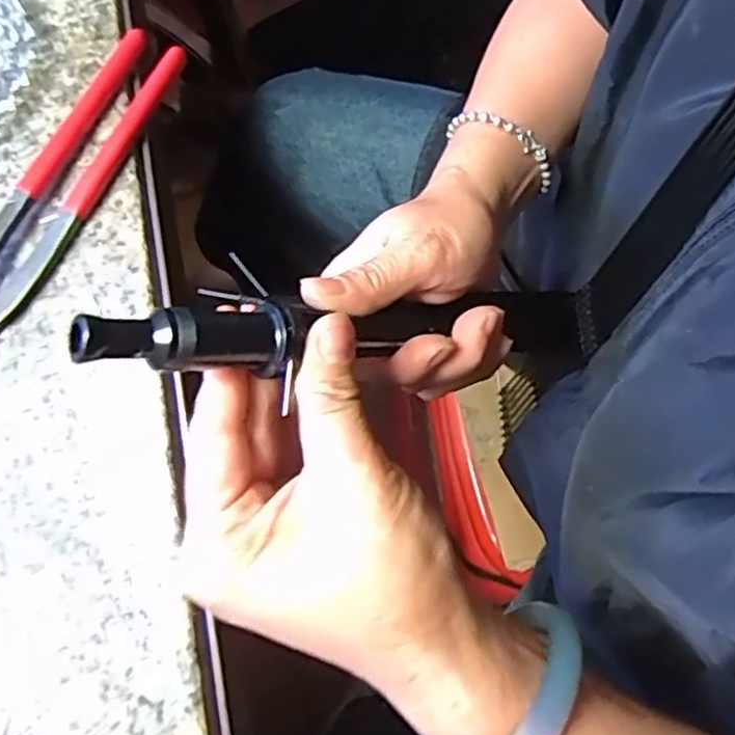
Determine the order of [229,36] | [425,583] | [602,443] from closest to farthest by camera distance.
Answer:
1. [425,583]
2. [602,443]
3. [229,36]

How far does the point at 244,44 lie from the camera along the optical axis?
1222 millimetres

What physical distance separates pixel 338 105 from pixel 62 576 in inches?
13.81

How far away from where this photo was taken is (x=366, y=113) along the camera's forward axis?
1.590ft

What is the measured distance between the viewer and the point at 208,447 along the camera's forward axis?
8.54 inches

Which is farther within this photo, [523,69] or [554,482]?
[554,482]

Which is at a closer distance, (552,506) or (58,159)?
(58,159)

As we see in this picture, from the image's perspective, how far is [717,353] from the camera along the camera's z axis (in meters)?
0.221

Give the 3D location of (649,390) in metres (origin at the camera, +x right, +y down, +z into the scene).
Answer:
(0.100, 0.006, 0.242)

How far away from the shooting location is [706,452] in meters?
0.221

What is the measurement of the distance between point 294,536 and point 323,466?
2.1 cm

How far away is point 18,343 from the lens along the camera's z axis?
13.01 inches

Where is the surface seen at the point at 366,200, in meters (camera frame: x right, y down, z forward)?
(0.000, -0.128, 0.498)

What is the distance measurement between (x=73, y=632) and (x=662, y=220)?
302 millimetres

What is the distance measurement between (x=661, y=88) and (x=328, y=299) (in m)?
0.161

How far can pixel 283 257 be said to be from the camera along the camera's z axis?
0.598 metres

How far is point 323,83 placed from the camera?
50.6 cm

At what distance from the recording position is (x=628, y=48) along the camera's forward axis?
30.0cm

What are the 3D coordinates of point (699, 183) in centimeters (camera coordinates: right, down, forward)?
(13.1, -7.4, 25.6)

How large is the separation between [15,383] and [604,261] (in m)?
0.297

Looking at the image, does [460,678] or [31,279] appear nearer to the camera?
[460,678]

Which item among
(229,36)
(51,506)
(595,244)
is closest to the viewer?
(51,506)

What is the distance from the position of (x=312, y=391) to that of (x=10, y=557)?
178mm
